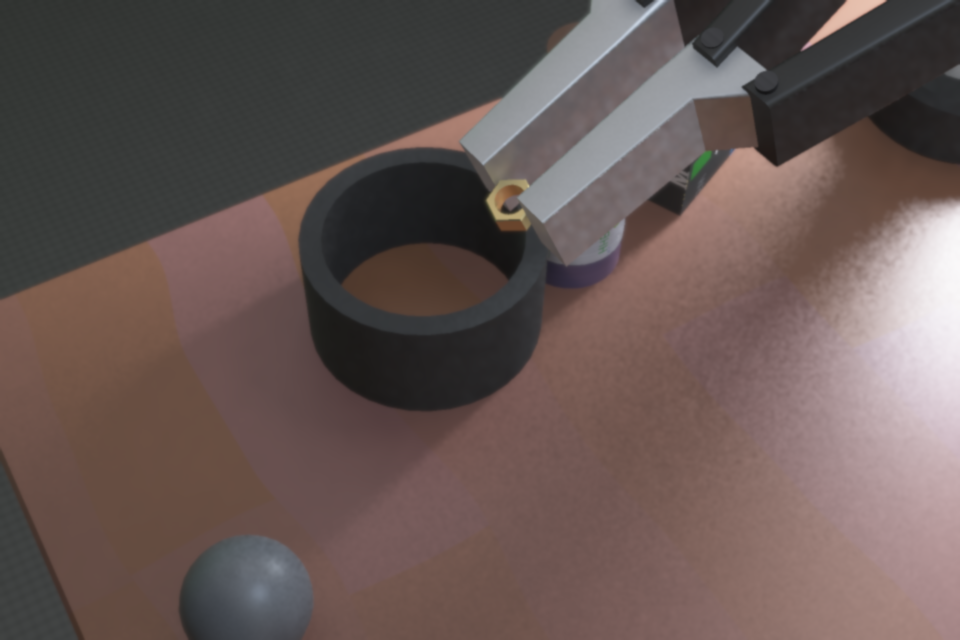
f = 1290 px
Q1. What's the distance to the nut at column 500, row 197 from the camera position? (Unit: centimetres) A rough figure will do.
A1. 27 cm

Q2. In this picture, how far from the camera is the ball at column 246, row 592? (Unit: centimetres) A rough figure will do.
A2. 40 cm

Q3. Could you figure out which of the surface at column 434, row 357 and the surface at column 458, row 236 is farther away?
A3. the surface at column 458, row 236

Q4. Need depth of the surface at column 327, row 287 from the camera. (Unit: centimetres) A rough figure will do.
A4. 46 cm

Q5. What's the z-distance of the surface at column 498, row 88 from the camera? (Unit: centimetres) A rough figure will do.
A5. 165 cm

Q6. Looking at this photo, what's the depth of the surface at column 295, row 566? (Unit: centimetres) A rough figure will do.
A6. 41 cm

